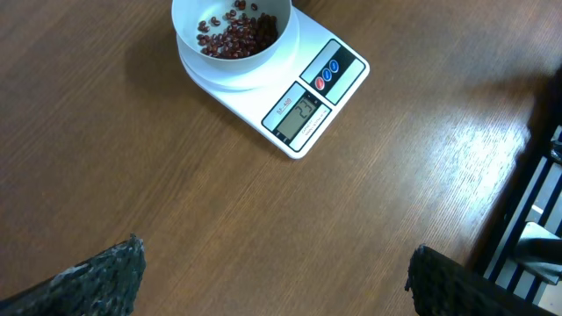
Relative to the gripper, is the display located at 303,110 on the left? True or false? false
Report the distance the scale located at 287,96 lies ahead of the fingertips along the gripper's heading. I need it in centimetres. about 26.0 cm
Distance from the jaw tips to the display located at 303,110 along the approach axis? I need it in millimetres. about 253 mm
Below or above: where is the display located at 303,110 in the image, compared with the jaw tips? above
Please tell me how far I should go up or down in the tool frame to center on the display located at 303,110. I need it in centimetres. down 2.4 cm
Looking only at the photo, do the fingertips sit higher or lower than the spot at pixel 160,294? higher
